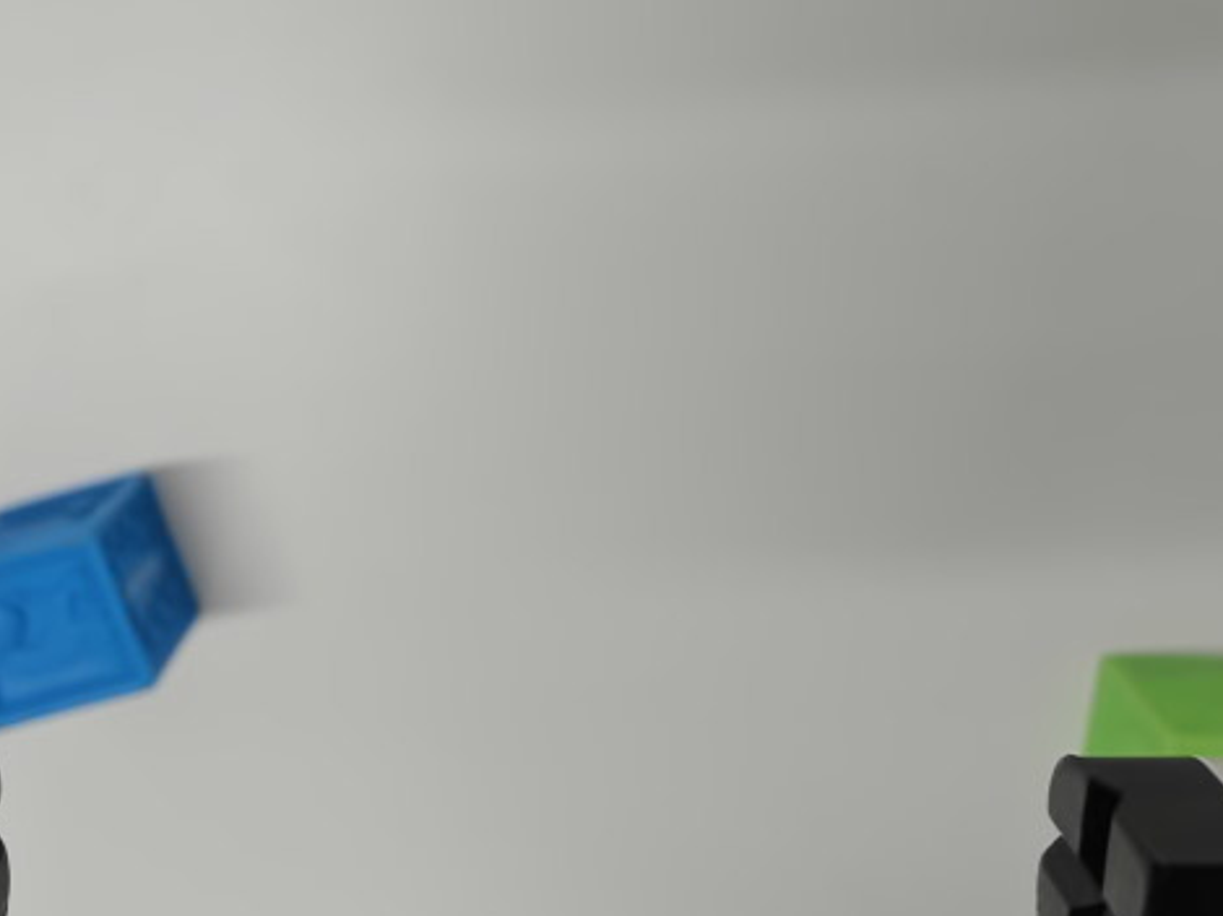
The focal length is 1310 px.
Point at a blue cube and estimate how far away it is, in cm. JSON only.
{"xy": [63, 602], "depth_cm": 38.7}
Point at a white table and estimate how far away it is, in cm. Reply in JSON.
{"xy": [688, 329], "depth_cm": 40.8}
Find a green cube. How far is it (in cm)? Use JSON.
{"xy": [1208, 722], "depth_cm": 39.1}
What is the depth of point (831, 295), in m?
0.405
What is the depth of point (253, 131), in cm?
39.3
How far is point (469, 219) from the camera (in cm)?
40.0
